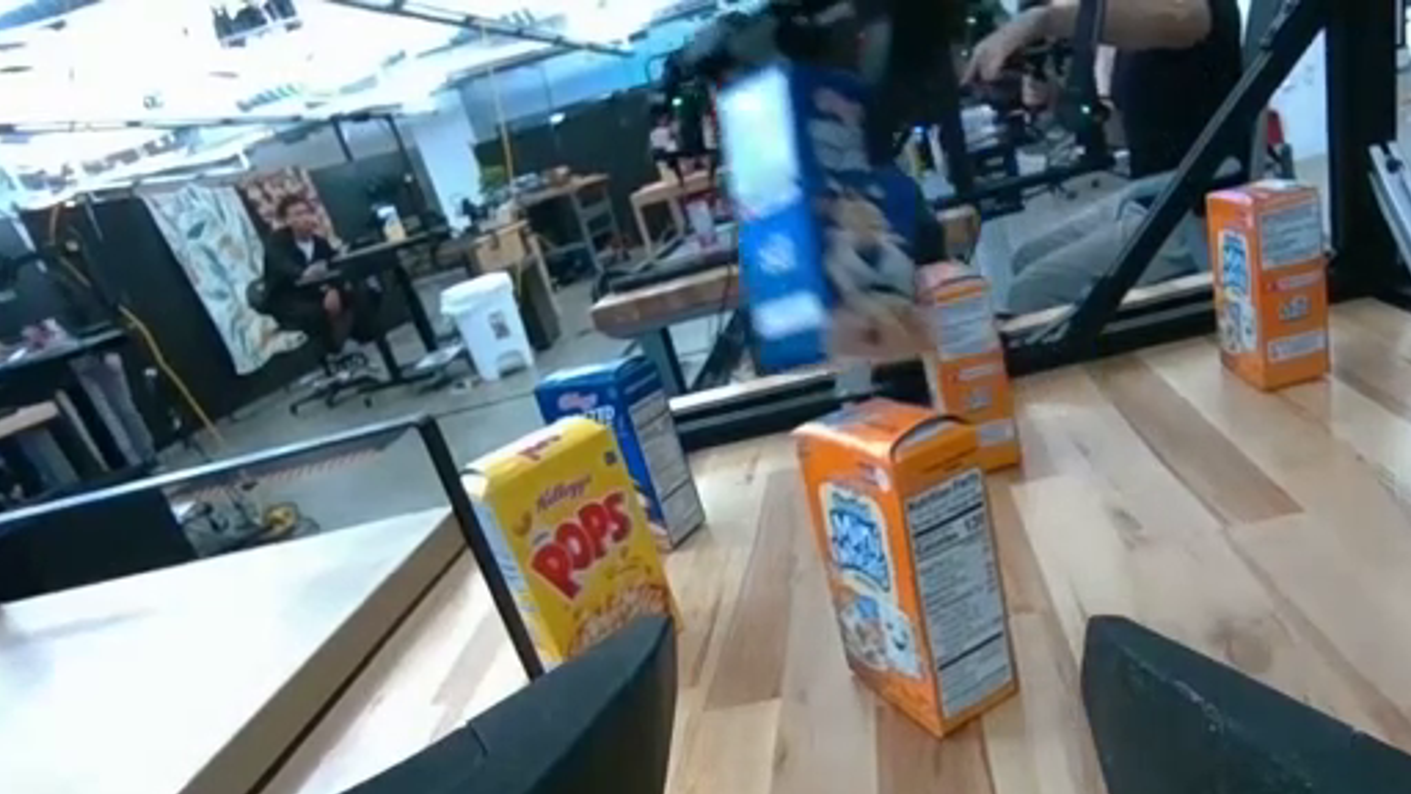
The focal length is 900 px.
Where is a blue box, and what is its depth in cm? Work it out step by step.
Location: (613, 390)
Edges: (578, 370), (698, 499)
Size in pixels = √((698 - 578)² + (499 - 370)²) = 176 px
Actual size ≈ 11.7 cm
Depth = focal length × actual size / size in pixels = 900 × 11.7 / 176 = 59.8 cm
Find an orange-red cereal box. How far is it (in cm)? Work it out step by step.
Location: (965, 362)
Edges: (931, 375), (1001, 358)
Size in pixels = √((1001 - 931)² + (375 - 358)²) = 72 px
Actual size ≈ 4.4 cm
Depth = focal length × actual size / size in pixels = 900 × 4.4 / 72 = 55.0 cm
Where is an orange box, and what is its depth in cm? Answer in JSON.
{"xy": [888, 453], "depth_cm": 31.6}
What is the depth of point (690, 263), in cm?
197.9
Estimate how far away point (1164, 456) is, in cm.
53.7
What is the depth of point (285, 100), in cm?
411.4
